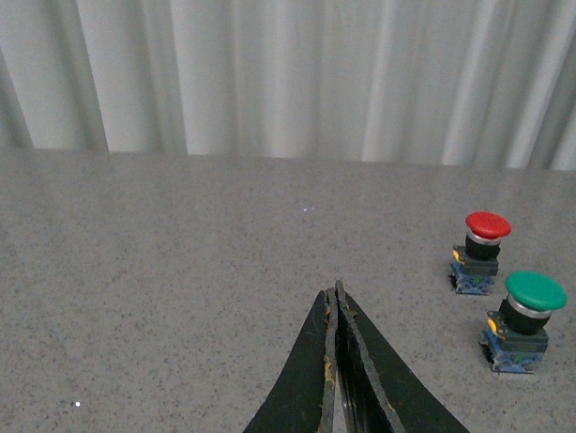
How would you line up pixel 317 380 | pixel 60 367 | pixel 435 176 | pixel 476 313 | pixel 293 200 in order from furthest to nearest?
pixel 435 176 > pixel 293 200 > pixel 476 313 > pixel 60 367 > pixel 317 380

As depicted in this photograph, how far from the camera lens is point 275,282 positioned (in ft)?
1.221

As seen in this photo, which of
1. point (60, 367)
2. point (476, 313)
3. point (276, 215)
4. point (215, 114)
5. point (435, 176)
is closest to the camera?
point (60, 367)

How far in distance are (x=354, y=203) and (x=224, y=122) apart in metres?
0.286

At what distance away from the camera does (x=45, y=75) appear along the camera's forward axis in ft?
2.075

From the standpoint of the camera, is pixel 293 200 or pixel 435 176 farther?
pixel 435 176

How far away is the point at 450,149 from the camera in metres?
0.639

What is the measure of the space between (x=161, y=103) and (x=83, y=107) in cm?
15.1

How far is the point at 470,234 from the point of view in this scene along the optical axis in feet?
1.106

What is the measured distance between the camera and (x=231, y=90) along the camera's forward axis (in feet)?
2.087

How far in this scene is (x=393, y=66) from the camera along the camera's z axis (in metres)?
0.582

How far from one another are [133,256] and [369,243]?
0.263m

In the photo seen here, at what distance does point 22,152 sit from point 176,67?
32.4cm

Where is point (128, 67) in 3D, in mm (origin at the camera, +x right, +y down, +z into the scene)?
(-263, -247, 620)

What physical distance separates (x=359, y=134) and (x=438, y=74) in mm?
154

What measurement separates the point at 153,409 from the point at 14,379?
0.367 ft

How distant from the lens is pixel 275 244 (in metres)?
0.429

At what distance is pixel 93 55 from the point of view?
0.597 metres

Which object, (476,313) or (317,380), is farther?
(476,313)

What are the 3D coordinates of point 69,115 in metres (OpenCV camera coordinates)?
(-0.393, -0.183, 0.675)

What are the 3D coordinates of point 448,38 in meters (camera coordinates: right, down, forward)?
(0.247, -0.274, 0.569)

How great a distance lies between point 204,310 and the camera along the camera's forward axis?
0.338 metres

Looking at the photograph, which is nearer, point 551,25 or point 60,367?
point 60,367
